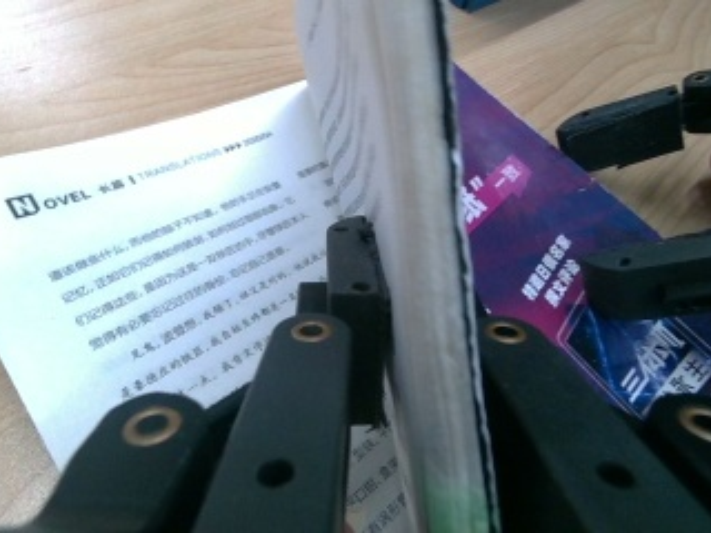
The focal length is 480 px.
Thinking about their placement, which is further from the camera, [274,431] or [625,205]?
[625,205]

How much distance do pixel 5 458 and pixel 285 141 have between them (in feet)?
0.397

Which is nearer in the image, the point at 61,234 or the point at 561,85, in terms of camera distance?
the point at 61,234

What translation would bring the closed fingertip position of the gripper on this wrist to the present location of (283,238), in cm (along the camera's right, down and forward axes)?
(-3.0, -1.6, 3.4)

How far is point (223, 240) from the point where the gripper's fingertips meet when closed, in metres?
0.058

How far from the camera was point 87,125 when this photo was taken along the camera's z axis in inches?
6.16

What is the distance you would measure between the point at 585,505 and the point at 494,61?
22.1cm

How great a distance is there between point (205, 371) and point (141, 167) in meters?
0.072

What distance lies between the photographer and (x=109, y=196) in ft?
0.470

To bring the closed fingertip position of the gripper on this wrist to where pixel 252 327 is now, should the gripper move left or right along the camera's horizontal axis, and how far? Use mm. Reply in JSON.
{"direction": "left", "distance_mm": 36}

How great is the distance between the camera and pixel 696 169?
0.695ft

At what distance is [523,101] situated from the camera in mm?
214

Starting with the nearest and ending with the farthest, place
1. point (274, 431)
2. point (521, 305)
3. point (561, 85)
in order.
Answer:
point (274, 431)
point (521, 305)
point (561, 85)

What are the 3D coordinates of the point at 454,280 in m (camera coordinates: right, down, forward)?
(0.013, 0.002, 0.064)

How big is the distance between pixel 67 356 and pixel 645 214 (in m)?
0.202

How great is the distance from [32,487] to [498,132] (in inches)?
6.98

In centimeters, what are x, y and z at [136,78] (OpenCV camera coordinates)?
(-7.9, -6.8, 17.2)

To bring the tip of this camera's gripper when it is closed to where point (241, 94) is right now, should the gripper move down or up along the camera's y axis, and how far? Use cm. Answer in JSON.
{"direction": "up", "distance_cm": 7.2}

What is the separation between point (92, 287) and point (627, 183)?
0.649ft

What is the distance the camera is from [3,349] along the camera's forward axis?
113 millimetres

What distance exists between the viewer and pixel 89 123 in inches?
6.18

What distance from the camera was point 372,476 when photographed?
115 millimetres

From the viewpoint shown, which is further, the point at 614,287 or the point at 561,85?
the point at 561,85

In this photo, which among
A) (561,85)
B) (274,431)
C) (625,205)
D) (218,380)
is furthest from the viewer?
(561,85)

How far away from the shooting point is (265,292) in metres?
0.137

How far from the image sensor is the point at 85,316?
122 mm

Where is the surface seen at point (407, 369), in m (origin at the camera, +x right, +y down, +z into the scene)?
(0.008, 0.016, 0.073)
